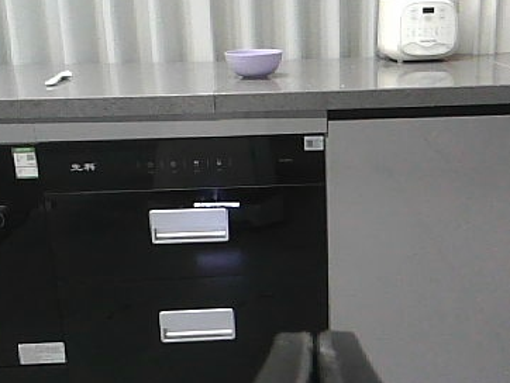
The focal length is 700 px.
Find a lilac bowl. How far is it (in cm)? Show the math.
Position in the image: (252, 62)
Endpoints: (227, 63), (279, 63)
Size in pixels = 279 - 227 = 52 px
Actual size: about 12.4 cm
Distance from the camera = focal length * actual size / size in pixels = 700 * 12.4 / 52 = 166.9 cm
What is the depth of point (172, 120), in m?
1.396
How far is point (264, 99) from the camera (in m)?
1.398
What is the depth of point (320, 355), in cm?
11.0
